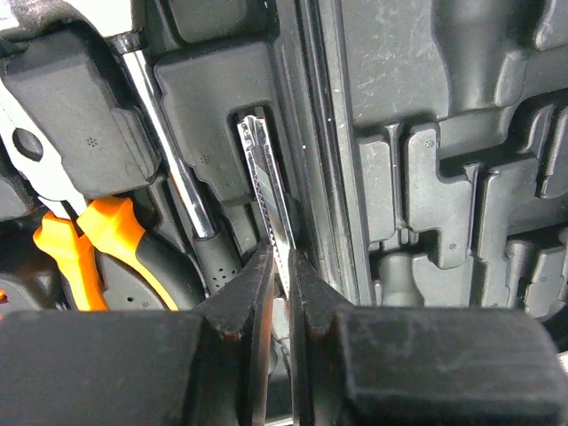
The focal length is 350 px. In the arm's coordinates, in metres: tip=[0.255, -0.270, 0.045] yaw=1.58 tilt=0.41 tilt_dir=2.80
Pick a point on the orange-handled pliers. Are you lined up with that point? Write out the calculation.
Orange-handled pliers: at (107, 221)
Where the gripper would land: (277, 247)
Gap right in the picture ≈ -0.068 m
Gap up in the picture ≈ 0.018 m
Picture right, in the arm's axes = (cos(yaw), sin(yaw)) = (cos(1.58), sin(1.58)) = (-0.009, 1.000)
Picture up, in the arm's axes = (-sin(yaw), cos(yaw)) = (-1.000, -0.009)
Move = gap right × picture right + gap up × picture up = -0.068 × (-0.009, 1.000) + 0.018 × (-1.000, -0.009) = (-0.017, -0.068) m
Target = tip + move = (0.255, -0.270) + (-0.017, -0.068) = (0.238, -0.338) m
Distance to move = √((-0.017)² + (-0.068)²) = 0.070 m
Lined up (within 0.02 m)? 0.070 ≥ 0.02, so no
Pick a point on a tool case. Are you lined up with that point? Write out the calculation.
Tool case: at (414, 115)
Where the gripper would land: (277, 247)
Gap right in the picture ≈ 0.057 m
Gap up in the picture ≈ 0.055 m
Picture right, in the arm's axes = (cos(yaw), sin(yaw)) = (cos(1.58), sin(1.58)) = (-0.009, 1.000)
Picture up, in the arm's axes = (-sin(yaw), cos(yaw)) = (-1.000, -0.009)
Move = gap right × picture right + gap up × picture up = 0.057 × (-0.009, 1.000) + 0.055 × (-1.000, -0.009) = (-0.056, 0.057) m
Target = tip + move = (0.255, -0.270) + (-0.056, 0.057) = (0.199, -0.213) m
Distance to move = √((-0.056)² + 0.057²) = 0.080 m
Lined up (within 0.02 m)? 0.080 ≥ 0.02, so no
